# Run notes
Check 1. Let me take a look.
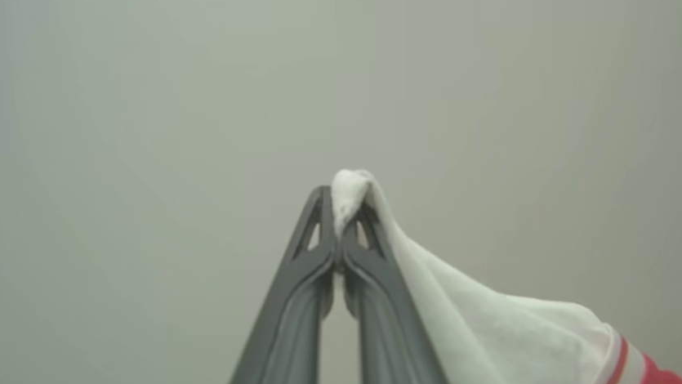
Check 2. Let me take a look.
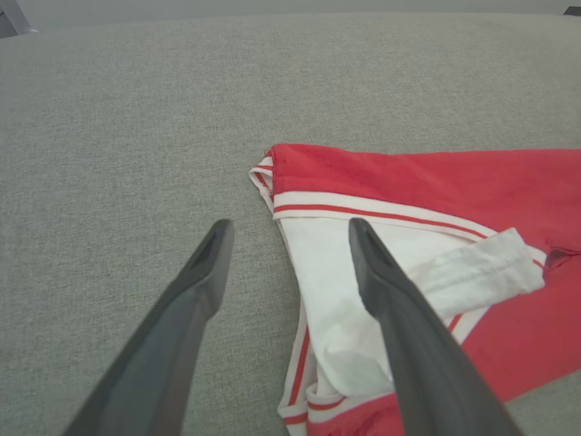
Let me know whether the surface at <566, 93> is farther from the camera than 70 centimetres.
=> no
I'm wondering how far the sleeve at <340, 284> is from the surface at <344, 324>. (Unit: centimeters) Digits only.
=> 2.0
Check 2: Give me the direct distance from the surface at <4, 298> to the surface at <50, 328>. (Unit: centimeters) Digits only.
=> 3.6
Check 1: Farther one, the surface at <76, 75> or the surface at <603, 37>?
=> surface at <603, 37>
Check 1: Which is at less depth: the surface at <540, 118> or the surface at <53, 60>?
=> surface at <53, 60>
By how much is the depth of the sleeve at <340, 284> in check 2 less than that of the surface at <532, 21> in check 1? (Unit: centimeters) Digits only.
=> 36.0
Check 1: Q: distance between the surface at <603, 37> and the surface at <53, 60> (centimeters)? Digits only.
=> 68.8
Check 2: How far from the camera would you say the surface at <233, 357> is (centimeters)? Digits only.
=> 15.9
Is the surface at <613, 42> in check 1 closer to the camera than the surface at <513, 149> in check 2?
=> no
